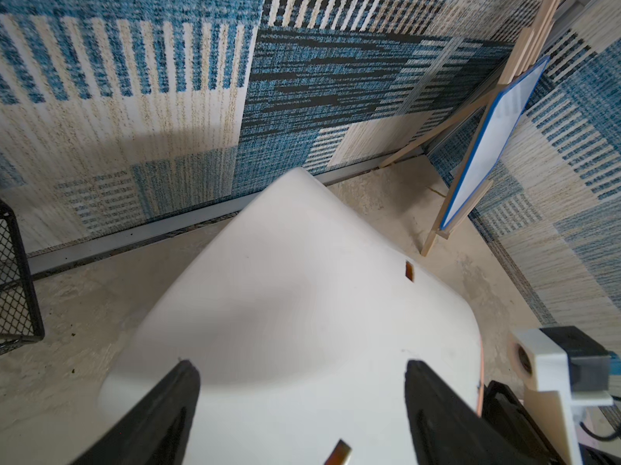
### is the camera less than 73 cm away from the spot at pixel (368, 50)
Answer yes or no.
Yes.

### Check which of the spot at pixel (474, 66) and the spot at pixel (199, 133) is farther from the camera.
The spot at pixel (474, 66).

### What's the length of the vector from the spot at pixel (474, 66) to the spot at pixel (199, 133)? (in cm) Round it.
Approx. 51 cm.

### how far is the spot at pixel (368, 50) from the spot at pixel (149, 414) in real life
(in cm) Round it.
Approx. 38 cm.

